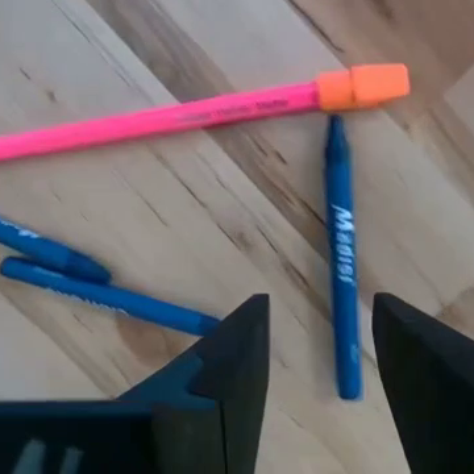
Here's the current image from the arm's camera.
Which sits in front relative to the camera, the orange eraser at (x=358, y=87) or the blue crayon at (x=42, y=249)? Should be the orange eraser.
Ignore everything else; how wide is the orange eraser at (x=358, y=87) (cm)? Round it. 1 cm
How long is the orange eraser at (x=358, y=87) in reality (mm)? 26 mm end to end.
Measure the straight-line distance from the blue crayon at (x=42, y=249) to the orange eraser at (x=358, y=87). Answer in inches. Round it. Looks like 5 in.
